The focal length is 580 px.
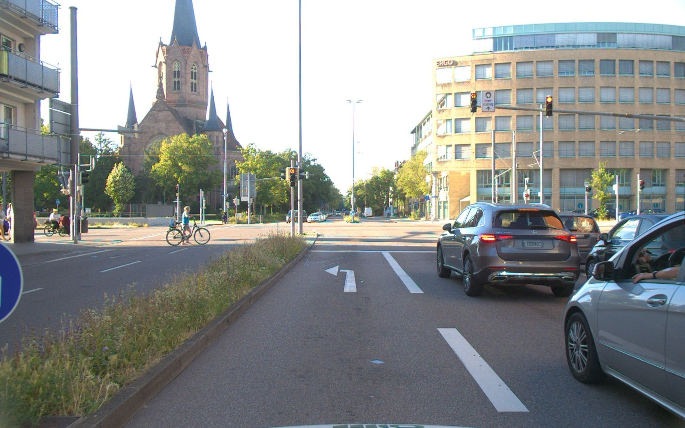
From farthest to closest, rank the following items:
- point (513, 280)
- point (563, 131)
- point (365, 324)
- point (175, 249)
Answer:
point (563, 131) > point (175, 249) > point (513, 280) > point (365, 324)

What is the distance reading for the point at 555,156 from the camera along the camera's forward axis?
78513 mm

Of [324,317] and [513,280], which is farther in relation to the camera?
[513,280]

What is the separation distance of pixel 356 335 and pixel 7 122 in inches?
953

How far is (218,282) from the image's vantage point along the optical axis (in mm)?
8807

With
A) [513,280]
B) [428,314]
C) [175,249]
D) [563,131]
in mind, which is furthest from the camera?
[563,131]

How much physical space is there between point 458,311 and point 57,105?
27.4 meters

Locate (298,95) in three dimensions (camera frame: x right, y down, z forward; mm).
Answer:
(-2618, -5763, 30125)

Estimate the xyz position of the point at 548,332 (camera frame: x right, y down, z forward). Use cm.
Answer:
(254, 147, 729)

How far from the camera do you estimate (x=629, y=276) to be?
4.63m

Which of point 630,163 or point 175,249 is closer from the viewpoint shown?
point 175,249

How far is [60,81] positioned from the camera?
2606 cm

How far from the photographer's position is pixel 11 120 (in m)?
25.2

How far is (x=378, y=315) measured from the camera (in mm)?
8401

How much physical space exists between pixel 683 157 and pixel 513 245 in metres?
20.1

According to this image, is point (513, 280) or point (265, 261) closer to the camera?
point (513, 280)

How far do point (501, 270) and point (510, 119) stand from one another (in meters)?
73.9

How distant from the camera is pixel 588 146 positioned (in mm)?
78449

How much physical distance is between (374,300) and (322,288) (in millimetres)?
1634

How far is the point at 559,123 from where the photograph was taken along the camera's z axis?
78.7 meters

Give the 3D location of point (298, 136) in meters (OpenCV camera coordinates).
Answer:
(-2.59, -3.70, 30.20)

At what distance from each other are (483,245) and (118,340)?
20.1ft

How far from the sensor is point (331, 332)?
721 centimetres
